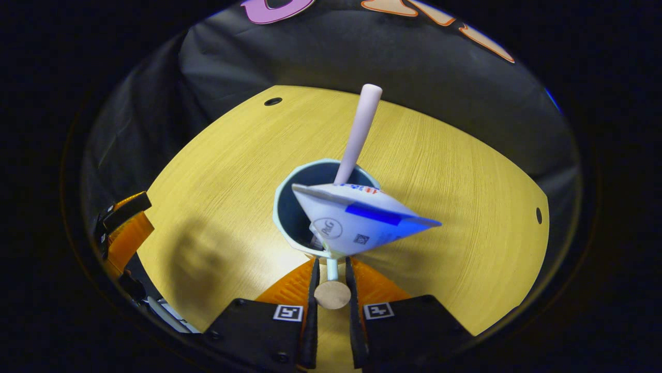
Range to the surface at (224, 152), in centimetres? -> 28.7 centimetres or so.
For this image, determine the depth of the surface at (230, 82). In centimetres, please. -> Estimated at 36.3 centimetres.
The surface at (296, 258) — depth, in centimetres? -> The camera is 18.3 centimetres from the surface at (296, 258).
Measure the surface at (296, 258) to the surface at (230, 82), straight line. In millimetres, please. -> Somewhere around 621 millimetres.
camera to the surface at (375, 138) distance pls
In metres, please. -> Around 0.281 metres.
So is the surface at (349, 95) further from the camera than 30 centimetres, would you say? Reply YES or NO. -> YES.
